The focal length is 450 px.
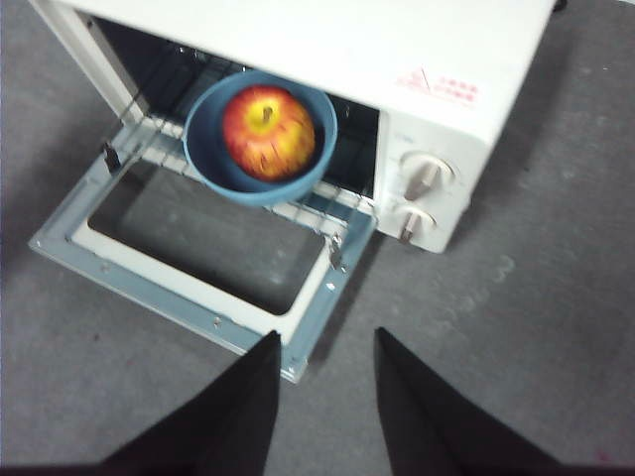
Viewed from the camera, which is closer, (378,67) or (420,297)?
(378,67)

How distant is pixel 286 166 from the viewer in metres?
0.344

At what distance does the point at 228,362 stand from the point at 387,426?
327mm

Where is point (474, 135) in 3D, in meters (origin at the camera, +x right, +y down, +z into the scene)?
(0.084, -0.057, 0.252)

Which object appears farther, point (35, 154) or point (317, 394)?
point (35, 154)

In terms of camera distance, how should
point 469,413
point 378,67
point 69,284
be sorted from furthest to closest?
1. point 69,284
2. point 378,67
3. point 469,413

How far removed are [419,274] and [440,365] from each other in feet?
0.282

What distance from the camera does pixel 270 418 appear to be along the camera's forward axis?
0.108m

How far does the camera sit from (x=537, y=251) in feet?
1.419

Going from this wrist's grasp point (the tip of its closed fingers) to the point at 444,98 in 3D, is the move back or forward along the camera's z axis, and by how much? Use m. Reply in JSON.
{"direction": "forward", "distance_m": 0.137}

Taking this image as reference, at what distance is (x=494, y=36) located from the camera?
279 millimetres

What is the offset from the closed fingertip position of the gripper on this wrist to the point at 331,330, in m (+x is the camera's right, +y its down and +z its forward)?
(0.005, 0.058, 0.291)

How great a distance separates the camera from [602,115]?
1.611 ft

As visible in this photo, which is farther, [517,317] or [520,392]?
[517,317]

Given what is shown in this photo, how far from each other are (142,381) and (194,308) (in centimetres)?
9.1

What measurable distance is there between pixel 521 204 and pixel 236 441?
1.425 ft

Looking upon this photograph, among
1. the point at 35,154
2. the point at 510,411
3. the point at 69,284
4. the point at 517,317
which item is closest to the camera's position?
the point at 510,411

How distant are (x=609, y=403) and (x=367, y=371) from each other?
0.202m

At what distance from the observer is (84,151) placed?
0.513 meters

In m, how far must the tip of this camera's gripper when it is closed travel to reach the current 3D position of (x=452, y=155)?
0.187

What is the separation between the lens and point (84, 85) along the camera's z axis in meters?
0.552

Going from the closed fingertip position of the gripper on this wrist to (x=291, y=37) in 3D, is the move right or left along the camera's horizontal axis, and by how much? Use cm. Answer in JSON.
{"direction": "left", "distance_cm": 2.3}

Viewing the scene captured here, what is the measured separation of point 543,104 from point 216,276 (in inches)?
15.78

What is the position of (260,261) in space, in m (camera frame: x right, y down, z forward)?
(-0.065, 0.025, 0.446)

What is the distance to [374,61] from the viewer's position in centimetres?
27.4

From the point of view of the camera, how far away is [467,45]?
0.276 m

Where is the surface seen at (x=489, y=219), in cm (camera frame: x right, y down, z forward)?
(16.4, -1.7, 44.9)
